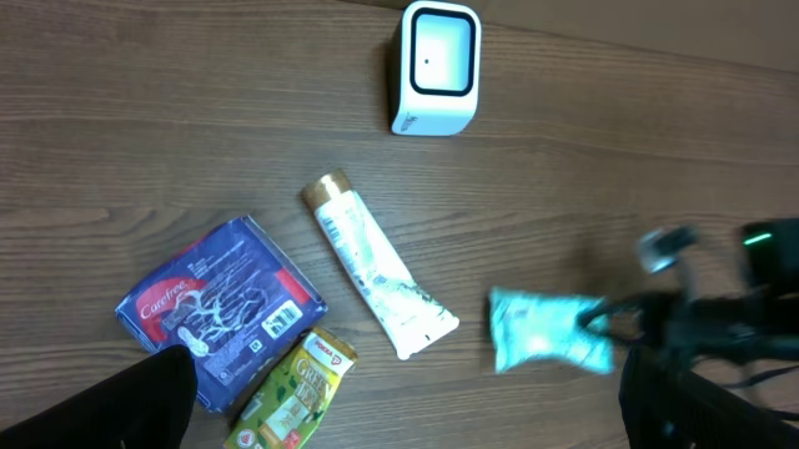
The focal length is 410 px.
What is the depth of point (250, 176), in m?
0.425
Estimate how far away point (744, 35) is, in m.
0.690
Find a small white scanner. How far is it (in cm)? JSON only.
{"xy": [433, 57], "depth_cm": 42.1}
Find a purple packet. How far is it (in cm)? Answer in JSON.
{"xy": [229, 301], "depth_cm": 34.8}
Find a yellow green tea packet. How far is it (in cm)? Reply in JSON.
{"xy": [290, 403], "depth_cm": 36.5}
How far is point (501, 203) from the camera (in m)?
0.507
